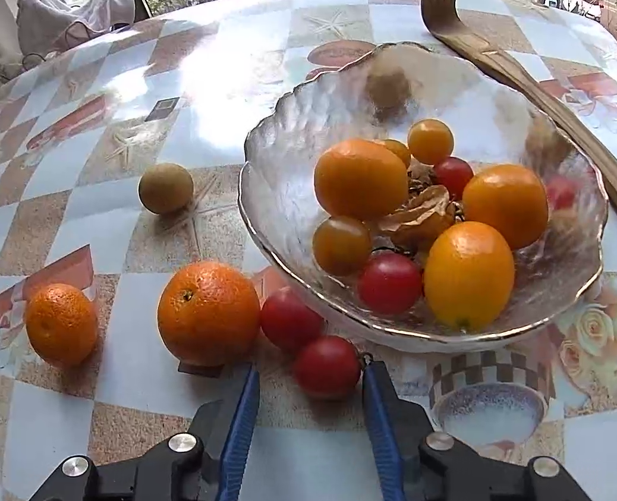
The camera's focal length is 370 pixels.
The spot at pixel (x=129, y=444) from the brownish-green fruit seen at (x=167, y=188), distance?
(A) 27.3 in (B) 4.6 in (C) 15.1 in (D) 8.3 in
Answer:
B
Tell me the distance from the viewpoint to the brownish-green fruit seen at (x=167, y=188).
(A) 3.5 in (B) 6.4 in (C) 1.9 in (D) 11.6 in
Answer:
B
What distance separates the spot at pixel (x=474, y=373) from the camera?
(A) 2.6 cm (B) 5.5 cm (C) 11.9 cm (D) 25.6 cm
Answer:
C
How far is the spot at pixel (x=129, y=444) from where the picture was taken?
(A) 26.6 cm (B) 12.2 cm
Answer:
B
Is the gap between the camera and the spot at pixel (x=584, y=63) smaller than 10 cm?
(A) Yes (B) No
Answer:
B
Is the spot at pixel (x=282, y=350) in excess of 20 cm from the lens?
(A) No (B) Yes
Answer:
A
